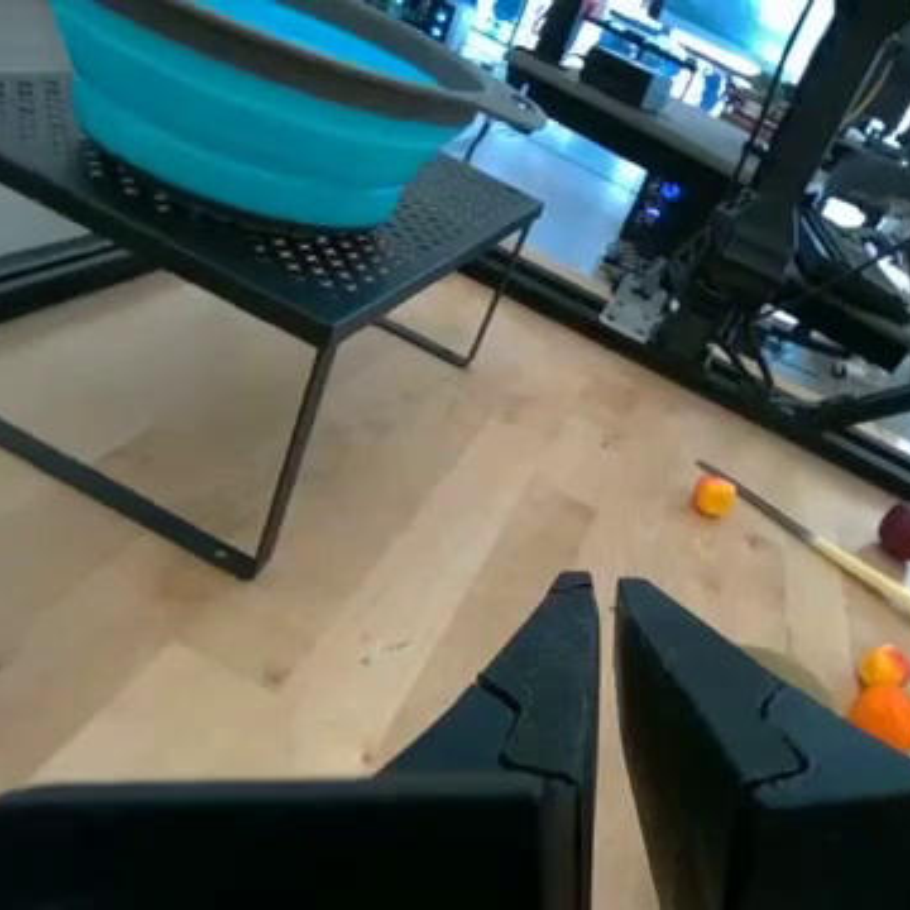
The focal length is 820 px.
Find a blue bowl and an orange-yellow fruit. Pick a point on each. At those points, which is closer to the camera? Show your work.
Blue bowl: pixel (279, 102), depth ≈ 28.6 cm
Orange-yellow fruit: pixel (885, 711), depth ≈ 44.1 cm
Depths: 28.6 < 44.1
Closer to the camera: blue bowl
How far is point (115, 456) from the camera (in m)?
0.40
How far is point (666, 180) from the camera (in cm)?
118.1
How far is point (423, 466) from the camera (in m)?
0.50
